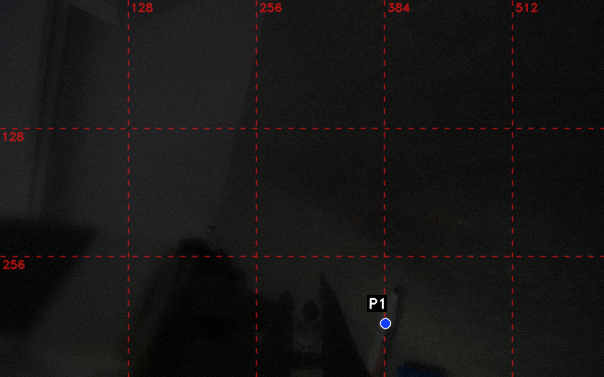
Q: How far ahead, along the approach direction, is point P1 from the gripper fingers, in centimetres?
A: 6.0 cm
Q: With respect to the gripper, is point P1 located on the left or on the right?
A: right
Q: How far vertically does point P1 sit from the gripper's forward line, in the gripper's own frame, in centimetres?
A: 11.4 cm down
